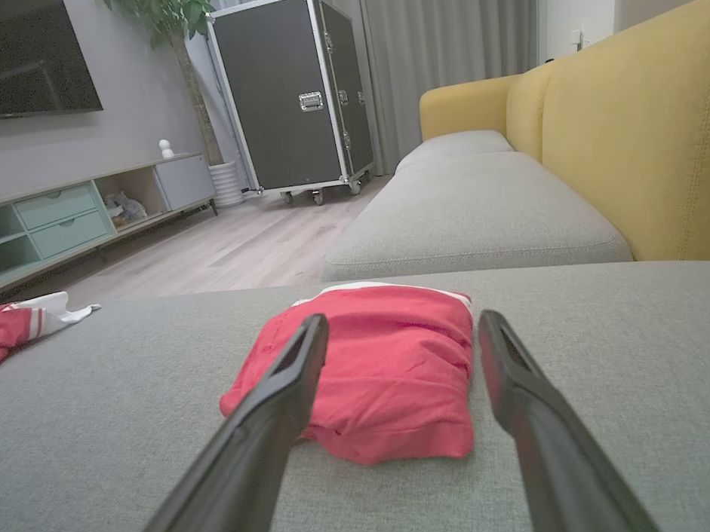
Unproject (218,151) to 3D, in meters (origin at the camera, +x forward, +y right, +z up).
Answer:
(3.449, -1.169, 0.989)

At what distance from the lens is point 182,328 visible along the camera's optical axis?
0.440 meters

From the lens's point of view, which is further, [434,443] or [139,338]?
[139,338]

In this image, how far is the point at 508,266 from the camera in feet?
1.979

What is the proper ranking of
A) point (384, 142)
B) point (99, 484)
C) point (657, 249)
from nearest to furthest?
point (99, 484) → point (657, 249) → point (384, 142)

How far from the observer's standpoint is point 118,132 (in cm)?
282.0

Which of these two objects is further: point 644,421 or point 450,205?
point 450,205

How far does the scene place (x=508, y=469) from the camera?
192 millimetres

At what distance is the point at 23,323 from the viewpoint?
49.4 centimetres

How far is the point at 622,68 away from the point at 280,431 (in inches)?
34.49

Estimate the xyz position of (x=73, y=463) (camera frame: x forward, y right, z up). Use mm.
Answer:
(272, -202, -142)

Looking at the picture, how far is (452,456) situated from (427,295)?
0.124m

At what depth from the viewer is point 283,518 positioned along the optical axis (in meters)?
0.197

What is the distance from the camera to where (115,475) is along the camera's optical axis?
0.832 feet

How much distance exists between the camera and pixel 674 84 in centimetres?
47.9

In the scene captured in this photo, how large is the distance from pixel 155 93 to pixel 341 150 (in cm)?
161.7

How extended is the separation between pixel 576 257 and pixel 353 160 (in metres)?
2.470

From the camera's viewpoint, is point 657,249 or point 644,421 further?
point 657,249

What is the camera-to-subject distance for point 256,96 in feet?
8.784

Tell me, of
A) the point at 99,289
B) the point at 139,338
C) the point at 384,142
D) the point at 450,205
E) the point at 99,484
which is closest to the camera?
the point at 99,484

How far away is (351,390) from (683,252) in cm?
57.0

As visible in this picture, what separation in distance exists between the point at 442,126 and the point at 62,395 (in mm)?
2745

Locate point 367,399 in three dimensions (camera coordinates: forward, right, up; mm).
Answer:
(205, 7, -76)
